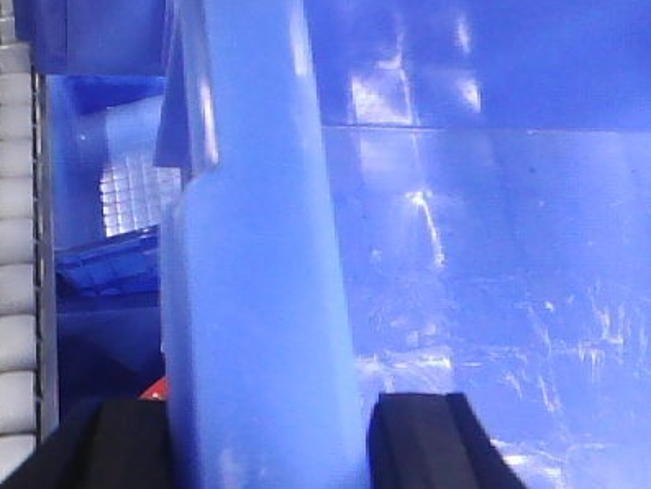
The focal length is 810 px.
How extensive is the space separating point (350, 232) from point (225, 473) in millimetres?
232

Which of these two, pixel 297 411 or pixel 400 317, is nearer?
pixel 297 411

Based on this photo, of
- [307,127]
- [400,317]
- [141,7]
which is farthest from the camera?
[141,7]

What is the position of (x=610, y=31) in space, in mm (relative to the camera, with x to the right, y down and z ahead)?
(101, -76, 301)

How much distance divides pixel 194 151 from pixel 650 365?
0.249 metres

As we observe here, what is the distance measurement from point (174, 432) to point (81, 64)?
0.468 metres

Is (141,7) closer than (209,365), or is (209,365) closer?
(209,365)

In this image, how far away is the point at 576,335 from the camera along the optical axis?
1.023 ft

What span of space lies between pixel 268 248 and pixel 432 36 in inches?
8.15

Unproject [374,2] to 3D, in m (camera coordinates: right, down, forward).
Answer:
(0.016, -0.078, 0.264)

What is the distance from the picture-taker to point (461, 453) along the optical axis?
92mm

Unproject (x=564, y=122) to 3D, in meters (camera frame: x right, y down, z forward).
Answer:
(0.099, -0.051, 0.349)

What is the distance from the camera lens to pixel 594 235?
1.086ft

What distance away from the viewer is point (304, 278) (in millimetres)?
103

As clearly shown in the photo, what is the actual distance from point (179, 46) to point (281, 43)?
27mm

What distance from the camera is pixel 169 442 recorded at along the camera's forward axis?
96mm

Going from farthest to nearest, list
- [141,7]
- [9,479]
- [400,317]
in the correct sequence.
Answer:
[141,7] > [400,317] > [9,479]

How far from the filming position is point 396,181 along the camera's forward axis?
33.3 cm

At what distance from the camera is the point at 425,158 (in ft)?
1.112

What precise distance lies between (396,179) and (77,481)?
0.256m

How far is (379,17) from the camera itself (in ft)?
0.899

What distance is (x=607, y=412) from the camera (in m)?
0.305

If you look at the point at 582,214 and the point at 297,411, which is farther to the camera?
the point at 582,214
